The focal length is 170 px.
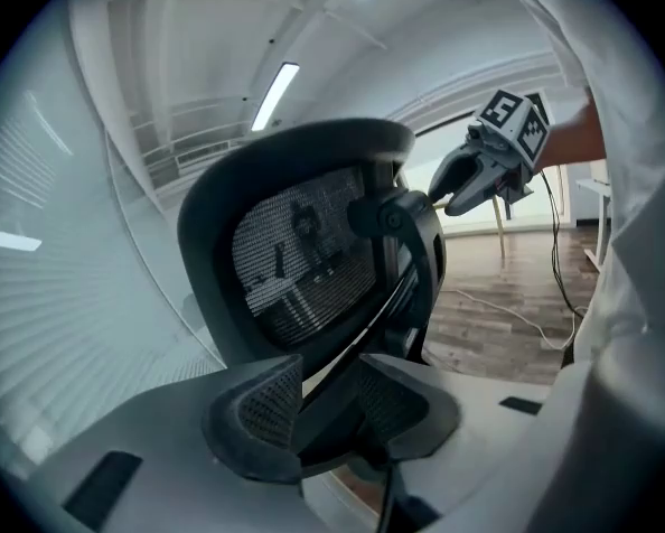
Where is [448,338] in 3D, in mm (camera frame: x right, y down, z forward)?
(899, 553, 1092)

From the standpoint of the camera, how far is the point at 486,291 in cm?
127.2

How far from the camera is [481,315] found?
3.599ft

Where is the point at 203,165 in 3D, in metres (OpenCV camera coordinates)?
(-2.182, -1.743, 2.222)

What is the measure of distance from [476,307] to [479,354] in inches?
19.52

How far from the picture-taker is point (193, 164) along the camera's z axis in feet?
6.927

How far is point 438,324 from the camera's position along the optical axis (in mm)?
1261

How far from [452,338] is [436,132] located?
117.15 inches

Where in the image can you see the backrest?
(299,255)

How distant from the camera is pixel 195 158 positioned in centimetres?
210.8

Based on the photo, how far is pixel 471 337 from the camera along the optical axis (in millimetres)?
990

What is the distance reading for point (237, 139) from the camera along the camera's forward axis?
246.4 cm

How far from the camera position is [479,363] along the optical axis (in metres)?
0.797

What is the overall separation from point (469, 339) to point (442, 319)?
0.306m
